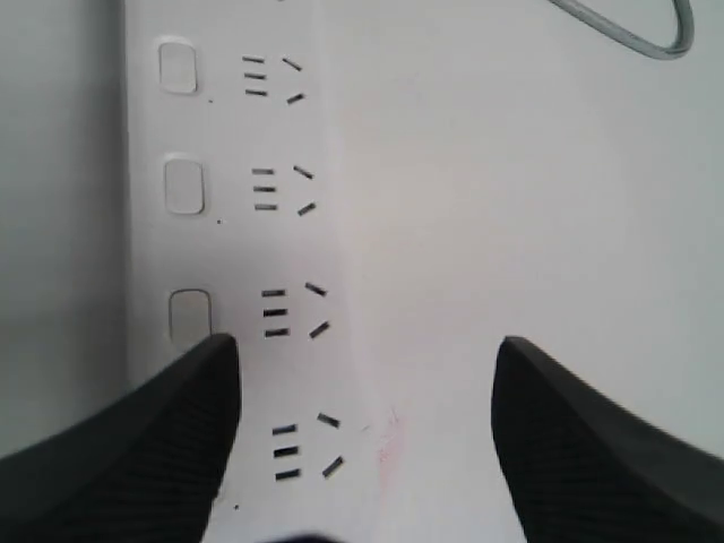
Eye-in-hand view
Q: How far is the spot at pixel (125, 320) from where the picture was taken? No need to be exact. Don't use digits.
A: eighteen centimetres
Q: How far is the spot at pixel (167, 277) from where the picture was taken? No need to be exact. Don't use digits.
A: seventeen centimetres
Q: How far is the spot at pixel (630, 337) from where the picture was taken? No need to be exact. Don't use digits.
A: twenty-eight centimetres
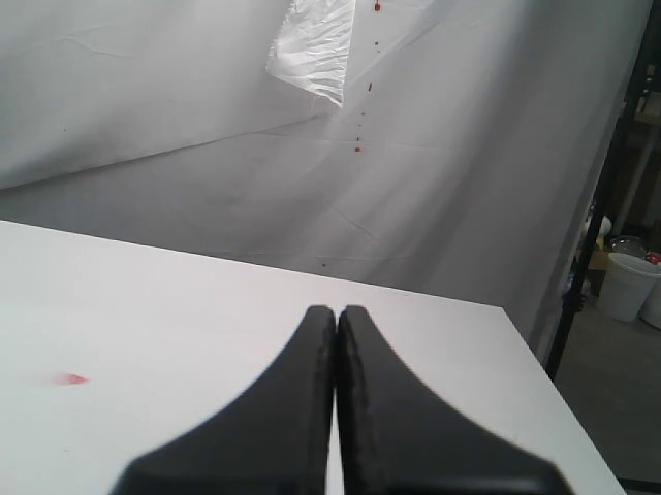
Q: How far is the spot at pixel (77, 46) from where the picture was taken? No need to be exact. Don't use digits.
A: eighty-six centimetres
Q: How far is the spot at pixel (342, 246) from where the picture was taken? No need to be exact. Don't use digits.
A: one hundred centimetres
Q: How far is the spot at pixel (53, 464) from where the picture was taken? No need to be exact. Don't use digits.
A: thirty-four centimetres
